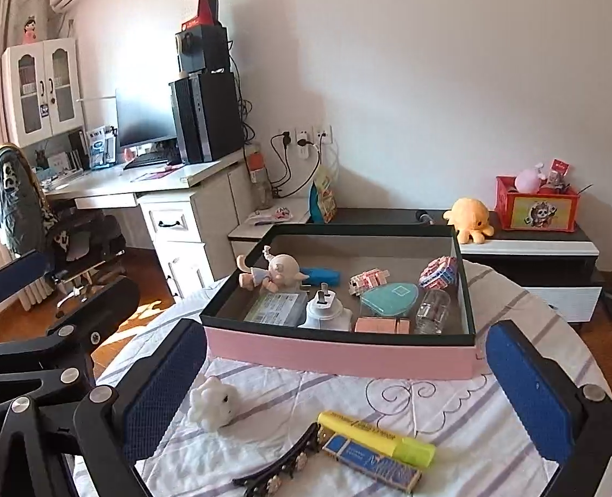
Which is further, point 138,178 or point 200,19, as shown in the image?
point 138,178

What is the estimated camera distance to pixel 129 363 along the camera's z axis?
35.6 centimetres

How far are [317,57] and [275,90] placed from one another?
251 mm

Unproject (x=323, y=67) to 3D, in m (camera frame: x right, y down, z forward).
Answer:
(0.058, -0.781, 1.296)

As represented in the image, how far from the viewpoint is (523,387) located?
0.249ft

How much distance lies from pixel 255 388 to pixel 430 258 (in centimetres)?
31.6

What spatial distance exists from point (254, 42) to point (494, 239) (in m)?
1.351

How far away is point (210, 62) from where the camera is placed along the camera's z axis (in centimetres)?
121.1

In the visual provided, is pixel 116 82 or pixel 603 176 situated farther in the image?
pixel 116 82

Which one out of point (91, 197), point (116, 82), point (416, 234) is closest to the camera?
point (416, 234)

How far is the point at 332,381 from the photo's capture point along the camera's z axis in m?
0.317

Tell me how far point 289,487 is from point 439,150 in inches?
53.74

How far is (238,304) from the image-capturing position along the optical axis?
1.344 feet

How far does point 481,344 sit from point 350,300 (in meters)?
0.171

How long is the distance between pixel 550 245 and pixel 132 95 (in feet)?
6.832

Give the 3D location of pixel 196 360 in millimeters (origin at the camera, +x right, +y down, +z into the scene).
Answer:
(-38, 38, 105)

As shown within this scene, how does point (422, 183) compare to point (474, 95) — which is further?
point (422, 183)

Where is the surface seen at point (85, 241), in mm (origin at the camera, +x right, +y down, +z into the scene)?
(-1217, -18, 1553)

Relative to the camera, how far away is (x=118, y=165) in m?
1.853

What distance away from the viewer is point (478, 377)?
0.911ft

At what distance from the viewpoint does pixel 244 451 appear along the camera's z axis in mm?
252

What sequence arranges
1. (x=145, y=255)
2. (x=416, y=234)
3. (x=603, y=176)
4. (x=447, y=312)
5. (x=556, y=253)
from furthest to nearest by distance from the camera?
(x=145, y=255) > (x=603, y=176) > (x=556, y=253) > (x=416, y=234) > (x=447, y=312)

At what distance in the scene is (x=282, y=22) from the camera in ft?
4.114
